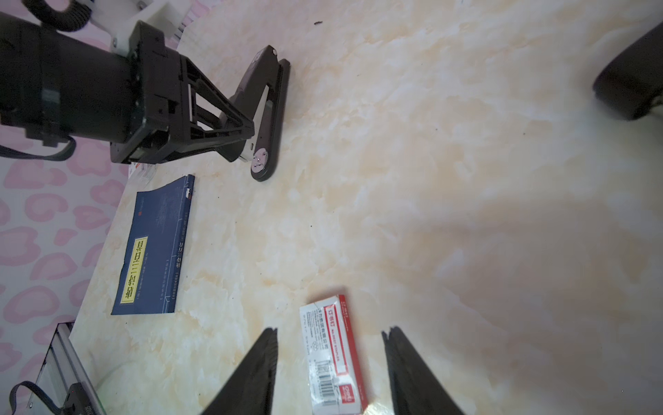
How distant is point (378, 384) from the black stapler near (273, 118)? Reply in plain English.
The vector from the black stapler near (273, 118) to point (378, 384) has a length of 26.2 cm.
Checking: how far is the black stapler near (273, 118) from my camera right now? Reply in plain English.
Judging by eye, the black stapler near (273, 118) is 27.6 cm from the camera.
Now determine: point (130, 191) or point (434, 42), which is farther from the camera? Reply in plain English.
Depth comparison of point (130, 191) and point (434, 42): the farther is point (130, 191).
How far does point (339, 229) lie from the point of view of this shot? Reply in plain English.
The range from the camera to point (339, 229) is 20.2 cm.
